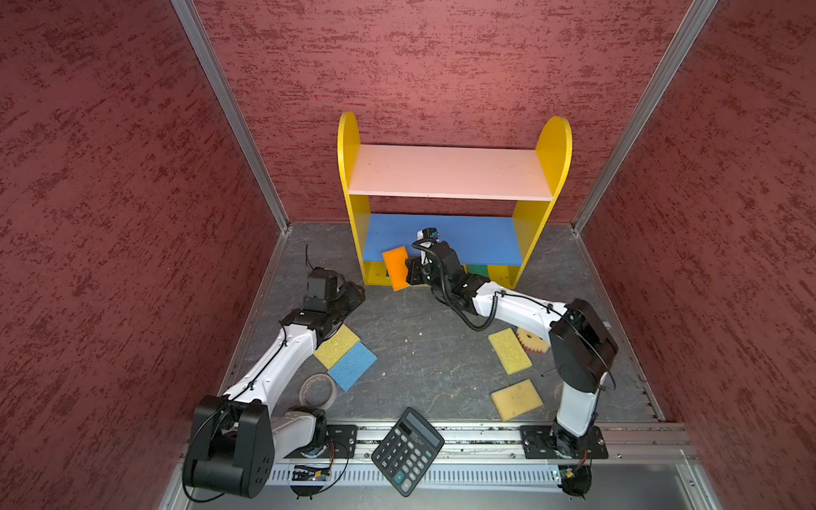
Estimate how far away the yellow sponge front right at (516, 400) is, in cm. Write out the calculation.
Actual size ≈ 11.7 cm
Edges: (496, 408), (536, 391)
Size in the image = √((536 - 496)² + (408 - 391)²) = 43 px
Focal length ≈ 310 px
Depth = focal length · actual size / size in the image = 310 · 11.7 / 43 = 84.3 cm
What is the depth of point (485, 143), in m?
0.992
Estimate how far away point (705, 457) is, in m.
0.721
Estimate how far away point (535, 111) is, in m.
0.914
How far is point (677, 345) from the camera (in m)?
0.797
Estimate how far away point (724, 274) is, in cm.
67.8
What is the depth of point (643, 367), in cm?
92.7
